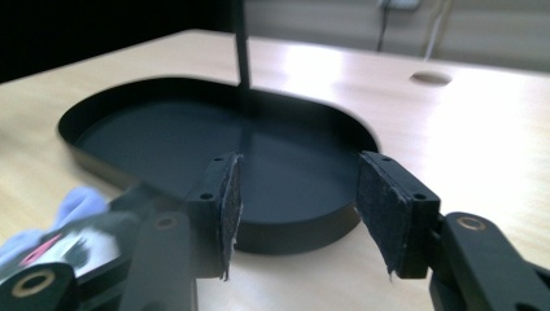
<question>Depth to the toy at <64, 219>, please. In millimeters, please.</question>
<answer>approx. 133mm</answer>
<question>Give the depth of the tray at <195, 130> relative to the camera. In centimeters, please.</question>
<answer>approx. 28.8cm</answer>
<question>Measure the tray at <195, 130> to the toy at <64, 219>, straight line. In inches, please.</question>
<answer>approx. 6.5in</answer>
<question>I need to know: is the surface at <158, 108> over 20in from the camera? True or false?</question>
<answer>false</answer>
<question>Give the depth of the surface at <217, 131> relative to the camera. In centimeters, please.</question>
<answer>approx. 28.2cm</answer>
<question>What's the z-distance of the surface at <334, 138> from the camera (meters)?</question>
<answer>approx. 0.262m</answer>
